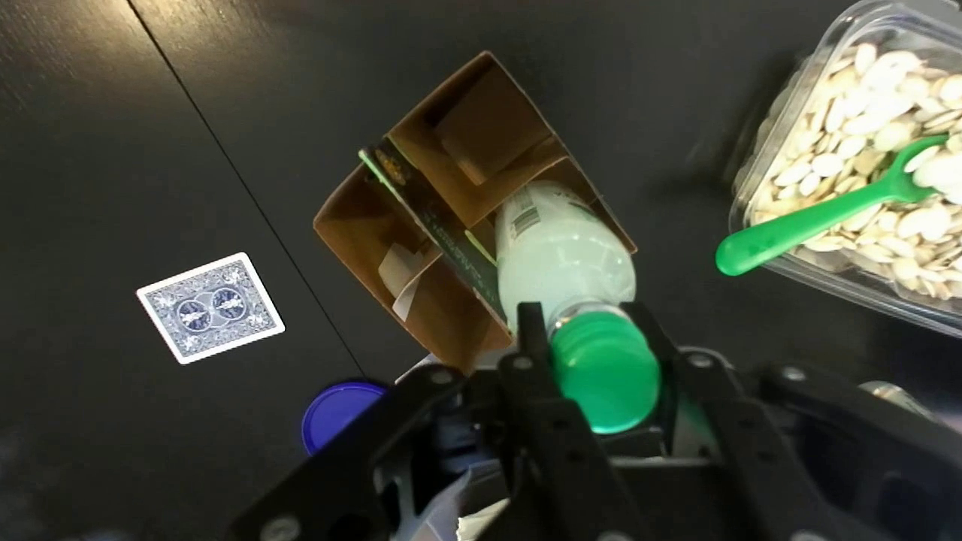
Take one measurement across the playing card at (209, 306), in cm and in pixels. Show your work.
Physical size: about 6.5 cm
Edge pixels: (195, 269), (225, 350)
Size in pixels = sqrt((225 - 195)^2 + (350 - 269)^2) = 86 px
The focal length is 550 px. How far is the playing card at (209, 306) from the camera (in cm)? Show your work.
Depth = focal length * physical size / size in pixels = 550 * 6.5 / 86 = 41.6 cm
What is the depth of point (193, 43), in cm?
33.9
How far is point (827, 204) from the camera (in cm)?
29.4
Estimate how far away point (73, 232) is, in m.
0.388
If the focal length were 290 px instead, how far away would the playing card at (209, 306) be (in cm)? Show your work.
Depth = focal length * physical size / size in pixels = 290 * 6.5 / 86 = 21.9 cm
